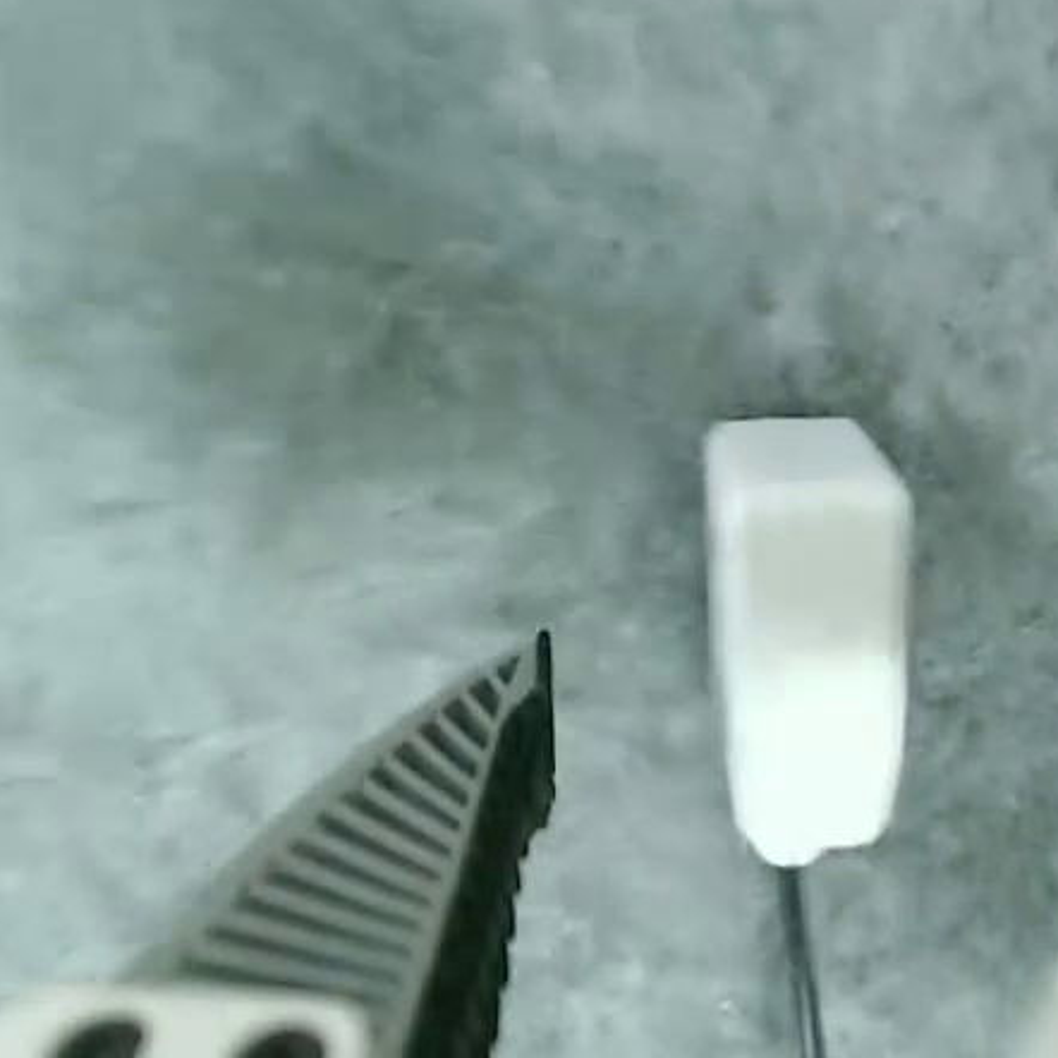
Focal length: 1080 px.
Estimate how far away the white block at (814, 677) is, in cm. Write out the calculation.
Actual size: about 5.4 cm
Opposite edges: (805, 419), (821, 852)
Size in the image = sqrt((821 - 805)^2 + (852 - 419)^2) = 433 px
Depth = focal length * actual size / size in the image = 1080 * 5.4 / 433 = 13.5 cm
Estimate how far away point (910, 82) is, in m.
0.13
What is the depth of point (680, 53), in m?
0.13
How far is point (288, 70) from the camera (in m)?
0.13
